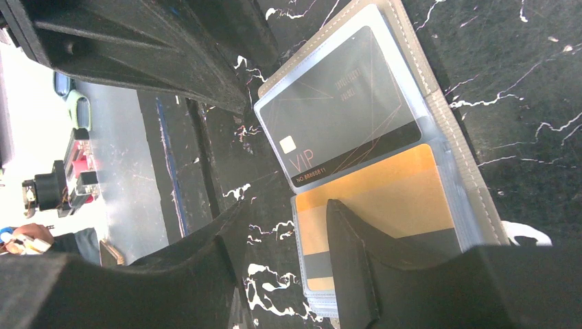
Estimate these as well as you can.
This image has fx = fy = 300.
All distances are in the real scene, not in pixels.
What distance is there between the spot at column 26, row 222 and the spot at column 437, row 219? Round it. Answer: 116 centimeters.
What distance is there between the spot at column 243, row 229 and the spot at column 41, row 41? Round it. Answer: 10 centimeters.
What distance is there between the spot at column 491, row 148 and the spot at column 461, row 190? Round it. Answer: 2 centimeters.
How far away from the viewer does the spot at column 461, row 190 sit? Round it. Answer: 12 centimeters.
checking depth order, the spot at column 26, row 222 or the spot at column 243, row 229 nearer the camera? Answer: The spot at column 243, row 229.
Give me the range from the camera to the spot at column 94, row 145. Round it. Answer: 66 centimeters.
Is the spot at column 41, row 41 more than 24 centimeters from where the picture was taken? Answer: No.
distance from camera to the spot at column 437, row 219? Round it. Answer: 11 centimeters.
